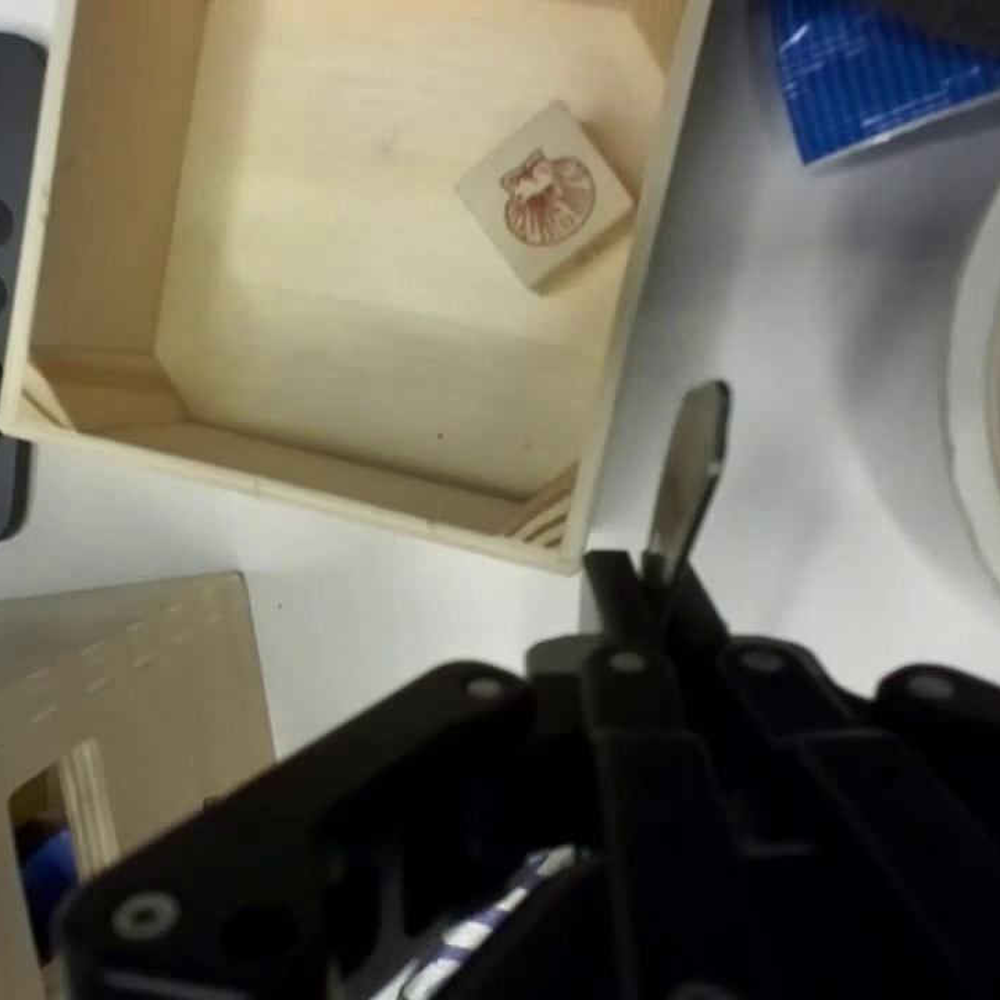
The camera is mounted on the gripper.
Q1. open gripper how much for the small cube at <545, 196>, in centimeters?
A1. 2.9 cm

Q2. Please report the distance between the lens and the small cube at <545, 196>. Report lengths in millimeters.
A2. 225 mm

